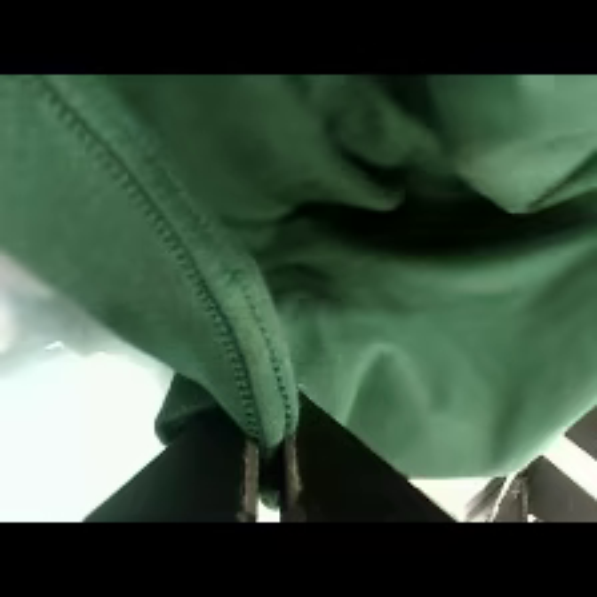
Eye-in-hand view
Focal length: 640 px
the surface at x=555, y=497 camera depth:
20.2 in
